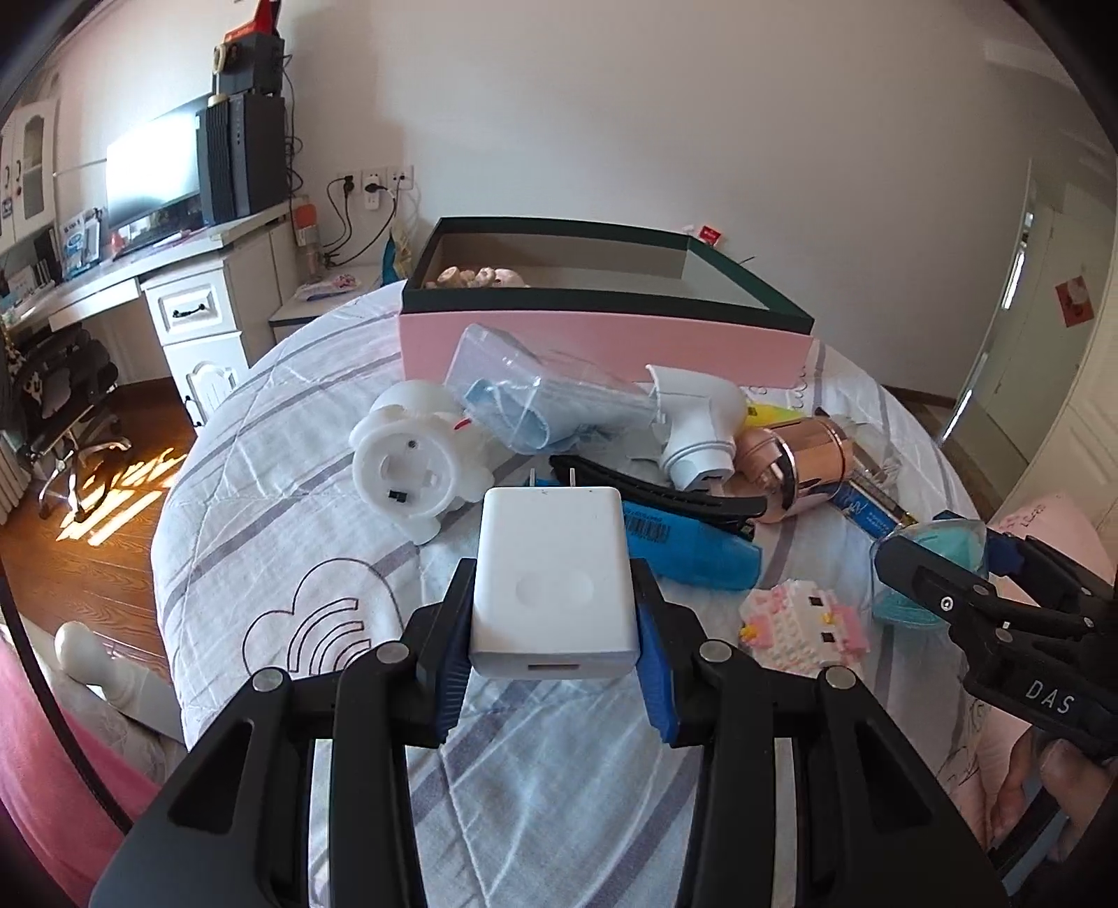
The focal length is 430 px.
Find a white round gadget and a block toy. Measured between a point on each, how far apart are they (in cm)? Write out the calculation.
White round gadget: at (413, 469), depth ≈ 14.4 cm
Block toy: at (804, 622), depth ≈ 11.6 cm
Difference across the image ≈ 14.0 cm
Depth difference = 14.4 - 11.6 = 2.8 cm
Straight-line distance = sqrt(difference across the image^2 + depth difference^2) = sqrt(14.0^2 + 2.8^2) = 14.3 cm
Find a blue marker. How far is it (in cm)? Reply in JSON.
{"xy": [692, 552], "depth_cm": 15.0}
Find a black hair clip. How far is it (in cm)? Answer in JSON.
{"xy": [657, 493], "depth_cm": 17.0}
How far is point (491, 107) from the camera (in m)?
0.966
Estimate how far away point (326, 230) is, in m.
1.109
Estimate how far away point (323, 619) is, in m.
0.126
